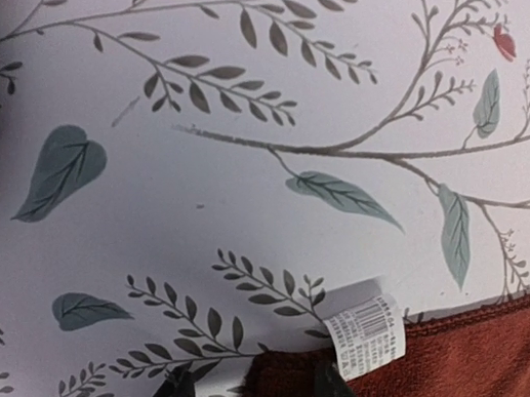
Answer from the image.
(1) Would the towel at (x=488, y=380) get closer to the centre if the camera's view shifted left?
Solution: no
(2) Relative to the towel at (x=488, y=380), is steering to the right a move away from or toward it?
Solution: toward
